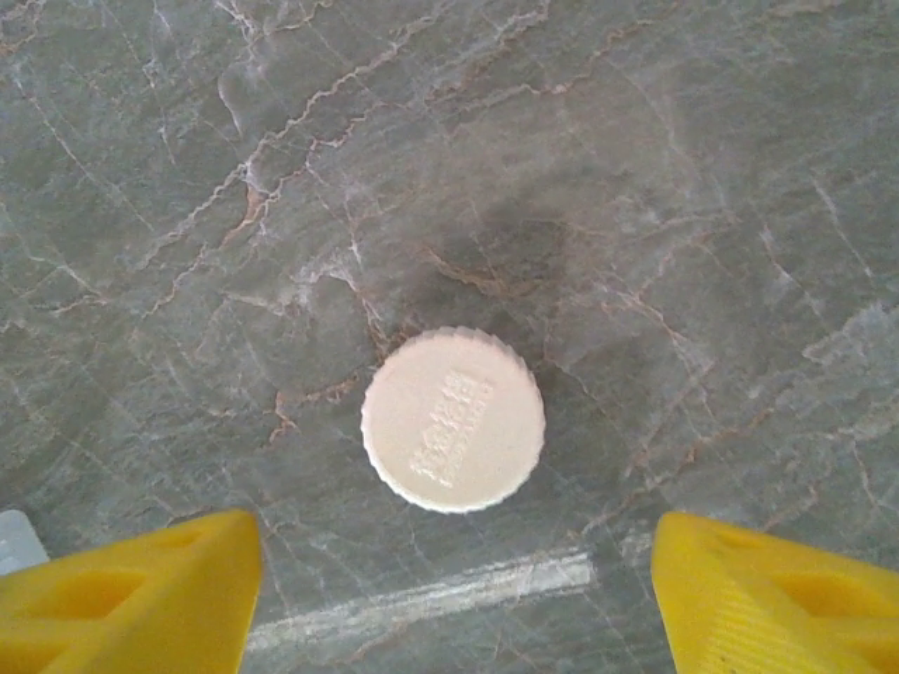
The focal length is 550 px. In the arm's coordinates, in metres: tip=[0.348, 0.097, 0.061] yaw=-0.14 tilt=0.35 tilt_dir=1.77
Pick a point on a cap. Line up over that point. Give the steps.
Cap: pixel (453, 420)
Where the gripper would land: (472, 474)
Error right in the picture ≈ -0.004 m
Error up in the picture ≈ 0.012 m
Picture right, in the arm's axes = (cos(yaw), sin(yaw)) = (cos(-0.14), sin(-0.14)) = (0.990, -0.140)
Picture up, in the arm's axes = (-sin(yaw), cos(yaw)) = (0.140, 0.990)
Move = error right × picture right + error up × picture up = -0.004 × (0.990, -0.140) + 0.012 × (0.140, 0.990) = (-0.002, 0.012) m
Goal = tip + move = (0.348, 0.097) + (-0.002, 0.012) = (0.346, 0.109) m
Length of the move = √((-0.002)² + 0.012²) = 0.012 m
Lined up before moving (within 0.02 m)? 0.012 < 0.02, so yes
